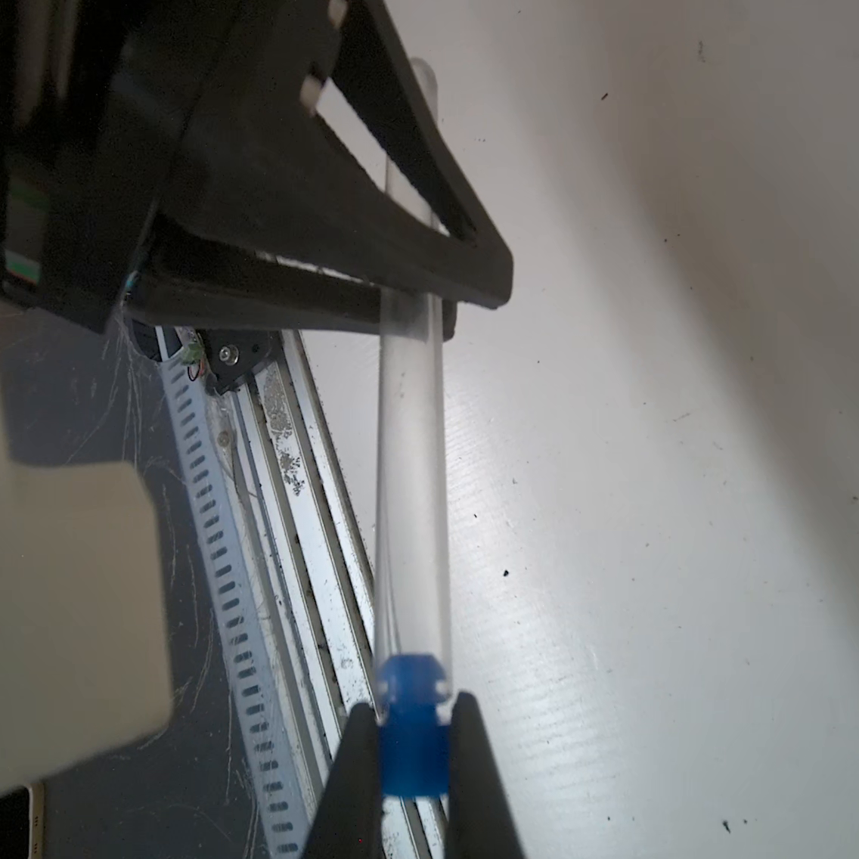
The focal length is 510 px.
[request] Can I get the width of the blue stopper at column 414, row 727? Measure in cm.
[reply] 1.2
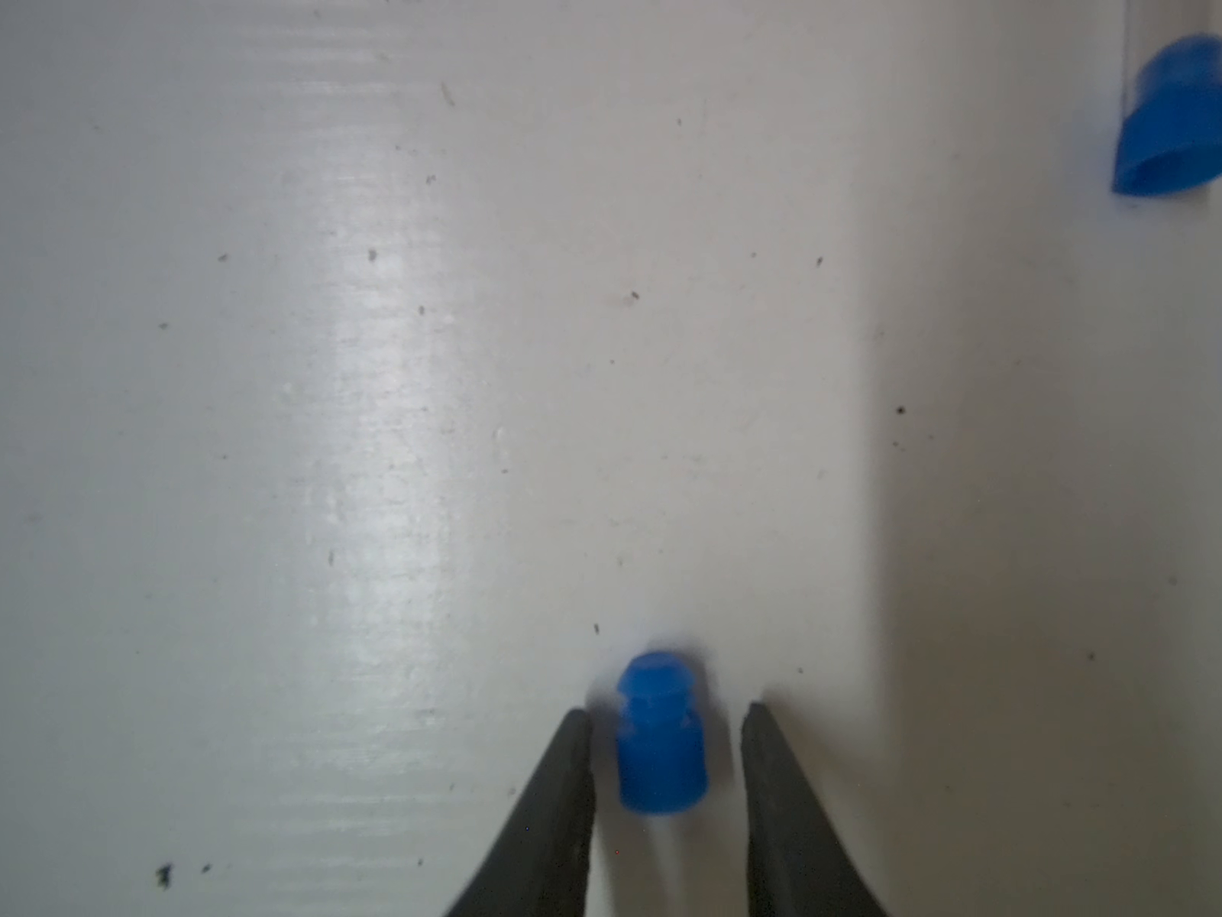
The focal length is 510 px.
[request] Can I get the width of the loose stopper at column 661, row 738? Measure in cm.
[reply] 1.5
